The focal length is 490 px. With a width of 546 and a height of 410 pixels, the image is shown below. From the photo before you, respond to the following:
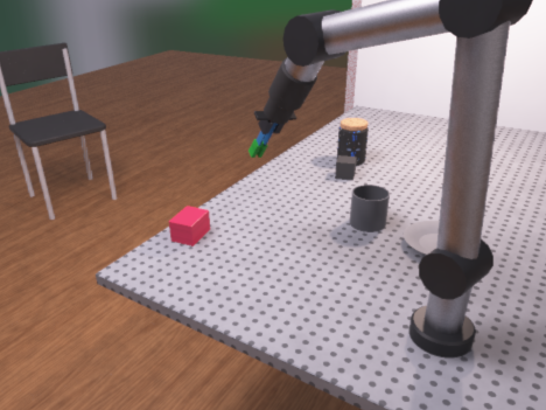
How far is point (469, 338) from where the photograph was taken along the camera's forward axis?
0.833 metres

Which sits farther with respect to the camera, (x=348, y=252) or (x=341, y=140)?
(x=341, y=140)

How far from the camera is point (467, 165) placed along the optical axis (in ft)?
2.337

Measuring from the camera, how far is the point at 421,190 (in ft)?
4.583

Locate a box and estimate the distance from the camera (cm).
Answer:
(189, 226), 111.7 cm

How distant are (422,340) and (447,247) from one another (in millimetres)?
177

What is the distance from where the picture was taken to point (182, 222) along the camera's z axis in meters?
1.130

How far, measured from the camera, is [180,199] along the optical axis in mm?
2910

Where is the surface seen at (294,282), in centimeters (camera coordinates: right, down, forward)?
(4.4, 15.9, 102.2)

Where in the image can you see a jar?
(352,139)

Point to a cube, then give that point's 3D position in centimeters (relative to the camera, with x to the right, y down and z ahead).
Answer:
[345, 167], at (20.8, -10.7, 144.6)

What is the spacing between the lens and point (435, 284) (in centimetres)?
79.7

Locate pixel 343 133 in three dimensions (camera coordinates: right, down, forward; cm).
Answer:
(20.9, -21.2, 151.1)

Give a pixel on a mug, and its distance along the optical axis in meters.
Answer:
(369, 210), 1.174 meters

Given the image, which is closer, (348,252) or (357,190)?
(348,252)

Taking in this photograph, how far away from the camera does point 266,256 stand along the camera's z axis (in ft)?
3.631

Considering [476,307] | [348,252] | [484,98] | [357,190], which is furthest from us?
[357,190]

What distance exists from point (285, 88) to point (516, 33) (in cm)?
118.5

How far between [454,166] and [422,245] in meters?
0.449

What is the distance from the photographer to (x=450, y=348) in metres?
0.824

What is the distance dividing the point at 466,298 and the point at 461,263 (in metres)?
0.084
